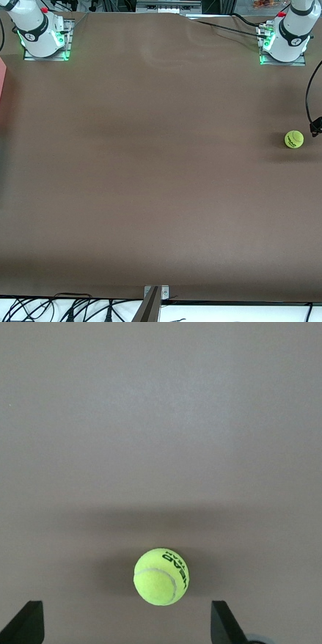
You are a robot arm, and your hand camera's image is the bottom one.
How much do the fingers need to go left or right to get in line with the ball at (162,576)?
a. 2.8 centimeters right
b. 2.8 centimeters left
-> a
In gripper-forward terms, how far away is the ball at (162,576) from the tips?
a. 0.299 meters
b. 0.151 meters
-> b
